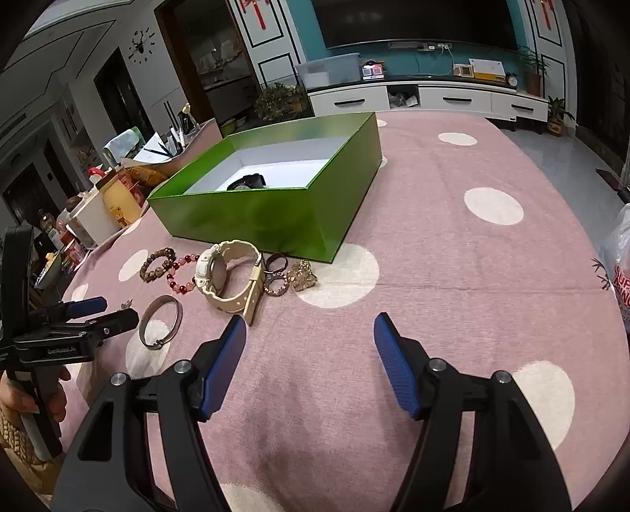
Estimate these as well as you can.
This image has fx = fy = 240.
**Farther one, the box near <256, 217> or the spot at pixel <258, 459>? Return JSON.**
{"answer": "box near <256, 217>"}

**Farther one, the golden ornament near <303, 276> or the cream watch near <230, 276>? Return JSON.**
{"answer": "cream watch"}

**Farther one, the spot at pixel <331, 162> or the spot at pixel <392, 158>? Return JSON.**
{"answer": "spot at pixel <392, 158>"}

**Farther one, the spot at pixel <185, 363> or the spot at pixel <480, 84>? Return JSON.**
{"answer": "spot at pixel <480, 84>"}

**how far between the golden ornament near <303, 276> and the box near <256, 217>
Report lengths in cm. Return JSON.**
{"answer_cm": 6.5}

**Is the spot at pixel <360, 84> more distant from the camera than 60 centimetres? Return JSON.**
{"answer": true}

